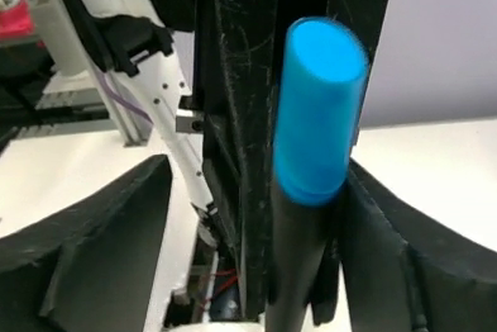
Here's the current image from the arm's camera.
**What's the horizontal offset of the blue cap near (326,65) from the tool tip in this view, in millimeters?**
Right 17 millimeters.

